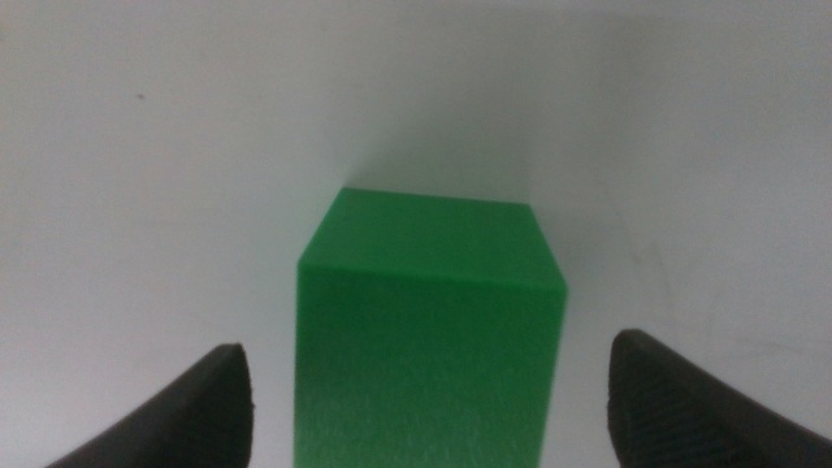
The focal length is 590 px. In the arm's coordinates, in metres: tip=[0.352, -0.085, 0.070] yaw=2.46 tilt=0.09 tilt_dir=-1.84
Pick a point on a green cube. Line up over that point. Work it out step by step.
Green cube: at (432, 286)
Going straight down, the gripper lands at: (440, 378)
Error right in the picture ≈ -0.001 m
Error up in the picture ≈ 0.022 m
Picture right, in the arm's axes = (cos(yaw), sin(yaw)) = (cos(2.46), sin(2.46)) = (-0.777, 0.630)
Picture up, in the arm's axes = (-sin(yaw), cos(yaw)) = (-0.630, -0.777)
Move = error right · picture right + error up · picture up = -0.001 · (-0.777, 0.630) + 0.022 · (-0.630, -0.777) = (-0.013, -0.018) m
Target = tip + move = (0.352, -0.085) + (-0.013, -0.018) = (0.339, -0.103) m
Distance to move = √((-0.013)² + (-0.018)²) = 0.022 m
Lined up to begin with (within 0.02 m)? 0.022 ≥ 0.02, so no
